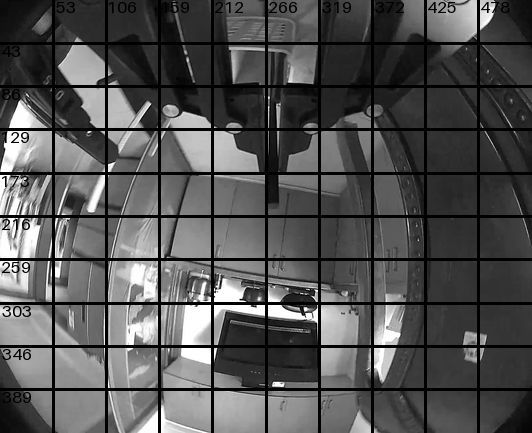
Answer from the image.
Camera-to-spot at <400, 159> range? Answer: Approx. 0.17 m.
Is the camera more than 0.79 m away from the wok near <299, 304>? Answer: Yes.
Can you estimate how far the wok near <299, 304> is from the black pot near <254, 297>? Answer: Approx. 0.36 m.
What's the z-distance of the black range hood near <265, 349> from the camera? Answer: Approx. 1.50 m.
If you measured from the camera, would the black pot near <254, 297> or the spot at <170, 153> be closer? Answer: The spot at <170, 153>.
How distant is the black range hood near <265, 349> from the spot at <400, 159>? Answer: Approx. 1.79 m.
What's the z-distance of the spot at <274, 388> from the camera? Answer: Approx. 1.33 m.
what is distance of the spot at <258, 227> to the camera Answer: Approx. 1.52 m.
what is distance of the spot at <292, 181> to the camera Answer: Approx. 1.58 m.
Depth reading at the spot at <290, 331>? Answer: Approx. 1.67 m.
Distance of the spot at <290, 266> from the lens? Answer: Approx. 1.45 m.
